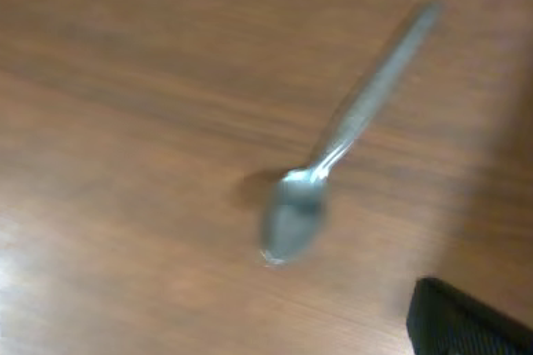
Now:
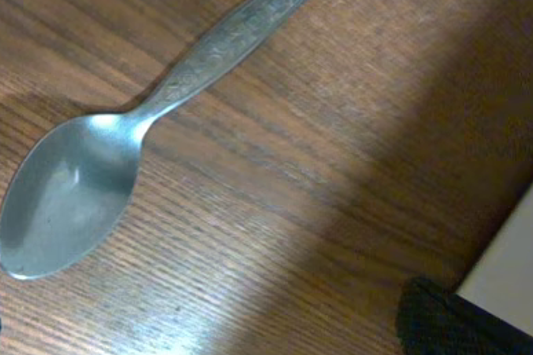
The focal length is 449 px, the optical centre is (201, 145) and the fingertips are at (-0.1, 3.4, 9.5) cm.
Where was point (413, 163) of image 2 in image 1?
[530, 148]
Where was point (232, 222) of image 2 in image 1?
[395, 216]
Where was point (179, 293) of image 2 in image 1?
[372, 265]
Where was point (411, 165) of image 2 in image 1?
[529, 150]
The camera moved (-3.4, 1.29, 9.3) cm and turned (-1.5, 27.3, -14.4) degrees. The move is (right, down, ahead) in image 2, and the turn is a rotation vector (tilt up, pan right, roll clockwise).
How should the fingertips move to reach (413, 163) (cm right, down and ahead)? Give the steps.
Match in image 1: (530, 148)
Lens distortion: small
With the camera's turn undone = (530, 148) rotated by (1.5, -27.3, 14.4) degrees = (266, 179)
Parallax in x = 266 - 413 = -147 px
Pixels from centre = 266 - 201 = 65 px
Depth = (focal length × move right - pixels from centre × move ahead) / parallax = (449 × (-3.4) - 65 × 9.3) / (-147) = (-1526.6 - 604.5) / (-147) = -2131.1 / (-147) = 14.5 cm
Right of the camera = (x - centre x) × depth / focal length = (413 - 201) × 14.5 / 449 = 6.8 cm
Down from the camera = (y - centre y) × depth / focal length = (163 - 145) × 14.5 / 449 = 0.6 cm
From the fingertips = (right, down, depth) - fingertips = (6.8, 0.6, 14.5) - (-0.1, 3.4, 9.5) = (6.9, -2.8, 5.0) cm
Would the fingertips close on that exact spot? no
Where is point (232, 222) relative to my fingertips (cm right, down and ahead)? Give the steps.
Match in image 1: (395, 216)
Lens distortion: small
With the camera's turn undone = (395, 216) rotated by (1.5, -27.3, 14.4) degrees = (152, 216)
Parallax in x = 152 - 232 = -80 px
Pixels from centre = 152 - 201 = -49 px
Depth = (focal length × move right - pixels from centre × move ahead) / parallax = (449 × (-3.4) - (-49) × 9.3) / (-80) = (-1526.6 - (-455.7)) / (-80) = -1070.9 / (-80) = 13.4 cm
Right of the camera = (x - centre x) × depth / focal length = (232 - 201) × 13.4 / 449 = 0.9 cm
Down from the camera = (y - centre y) × depth / focal length = (222 - 145) × 13.4 / 449 = 2.3 cm
From the fingertips = (right, down, depth) - fingertips = (0.9, 2.3, 13.4) - (-0.1, 3.4, 9.5) = (1.0, -1.1, 3.9) cm
Would the fingertips close on that exact spot? no
